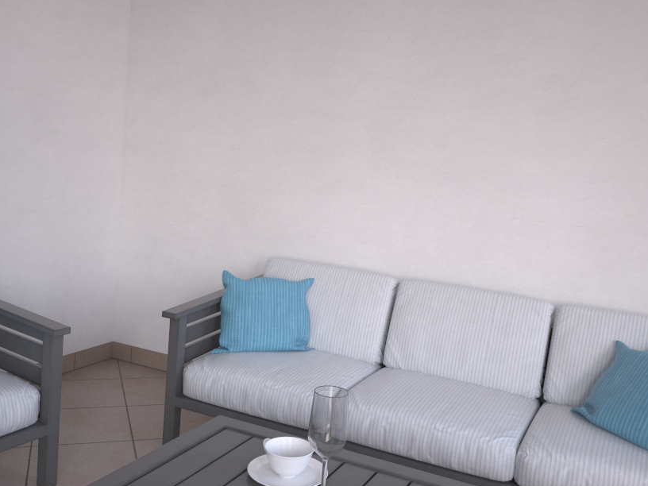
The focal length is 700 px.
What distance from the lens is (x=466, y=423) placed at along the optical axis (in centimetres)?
243

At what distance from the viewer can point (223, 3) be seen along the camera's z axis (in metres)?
3.58

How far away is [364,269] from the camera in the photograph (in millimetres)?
3367

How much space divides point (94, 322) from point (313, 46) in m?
1.92

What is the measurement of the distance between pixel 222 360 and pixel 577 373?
140 cm

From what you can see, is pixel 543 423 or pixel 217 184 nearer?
pixel 543 423

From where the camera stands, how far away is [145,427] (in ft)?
10.4

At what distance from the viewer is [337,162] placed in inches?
133

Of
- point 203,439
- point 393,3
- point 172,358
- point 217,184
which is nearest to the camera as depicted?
point 203,439

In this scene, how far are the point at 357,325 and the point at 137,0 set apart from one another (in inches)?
85.5

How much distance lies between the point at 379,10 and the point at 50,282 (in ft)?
6.93

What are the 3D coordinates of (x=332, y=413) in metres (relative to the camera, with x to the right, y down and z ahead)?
(0.02, 0.37, 1.56)

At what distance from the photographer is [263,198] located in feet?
11.7

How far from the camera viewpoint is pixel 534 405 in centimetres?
274

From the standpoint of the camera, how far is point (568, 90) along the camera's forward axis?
2905mm

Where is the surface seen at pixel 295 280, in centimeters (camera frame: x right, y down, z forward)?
(-13, 17, 327)

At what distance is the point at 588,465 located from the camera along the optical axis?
2219 mm

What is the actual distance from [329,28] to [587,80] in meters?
1.21

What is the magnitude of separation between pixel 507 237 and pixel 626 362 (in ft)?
2.49

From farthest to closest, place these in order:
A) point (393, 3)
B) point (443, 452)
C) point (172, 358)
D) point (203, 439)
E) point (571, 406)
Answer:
point (393, 3) → point (172, 358) → point (571, 406) → point (443, 452) → point (203, 439)

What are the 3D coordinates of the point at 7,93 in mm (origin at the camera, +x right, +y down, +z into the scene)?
(-1443, -683, 3207)

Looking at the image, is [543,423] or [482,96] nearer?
[543,423]
